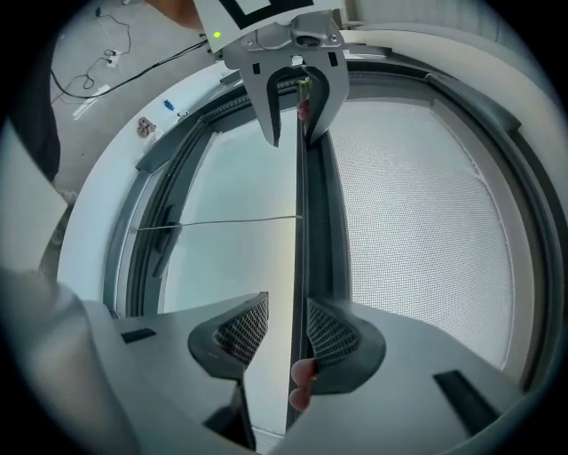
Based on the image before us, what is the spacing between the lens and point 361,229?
173mm

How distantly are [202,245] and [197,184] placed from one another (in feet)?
0.647

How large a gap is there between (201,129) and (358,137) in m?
0.487

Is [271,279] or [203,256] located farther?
[203,256]

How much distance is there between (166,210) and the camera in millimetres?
266

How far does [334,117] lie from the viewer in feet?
0.405

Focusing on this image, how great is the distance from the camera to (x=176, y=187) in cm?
29.1

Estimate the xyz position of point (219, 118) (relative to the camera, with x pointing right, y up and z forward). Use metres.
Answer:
(-0.229, 0.374, 0.355)

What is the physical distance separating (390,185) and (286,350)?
29.1 centimetres

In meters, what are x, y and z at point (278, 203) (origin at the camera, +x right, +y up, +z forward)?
(-0.015, 0.043, 0.227)

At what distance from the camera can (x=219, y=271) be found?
0.215 meters

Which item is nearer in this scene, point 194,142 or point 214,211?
point 214,211

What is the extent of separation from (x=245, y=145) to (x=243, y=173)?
114 millimetres

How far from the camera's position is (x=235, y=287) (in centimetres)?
19.7

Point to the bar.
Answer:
[299, 178]

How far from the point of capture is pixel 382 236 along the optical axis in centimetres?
16.1

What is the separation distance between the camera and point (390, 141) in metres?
0.205

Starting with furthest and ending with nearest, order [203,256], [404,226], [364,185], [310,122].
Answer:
[203,256] → [364,185] → [404,226] → [310,122]
